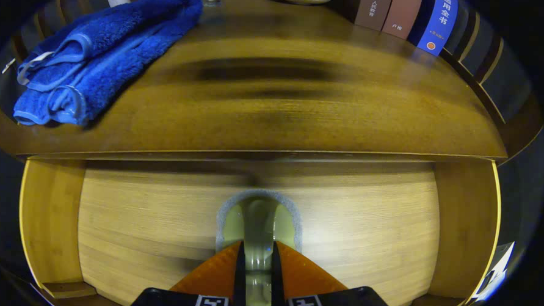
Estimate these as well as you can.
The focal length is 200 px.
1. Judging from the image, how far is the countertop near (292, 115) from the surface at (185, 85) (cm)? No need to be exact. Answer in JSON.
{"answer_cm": 6}
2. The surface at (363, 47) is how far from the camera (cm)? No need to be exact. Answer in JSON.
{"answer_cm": 13}
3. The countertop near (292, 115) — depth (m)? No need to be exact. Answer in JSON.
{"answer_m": 0.09}
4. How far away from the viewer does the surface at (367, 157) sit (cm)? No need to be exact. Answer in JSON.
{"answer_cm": 8}
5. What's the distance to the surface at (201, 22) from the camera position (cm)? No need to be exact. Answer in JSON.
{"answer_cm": 15}
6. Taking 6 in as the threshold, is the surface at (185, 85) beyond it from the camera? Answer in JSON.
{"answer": false}
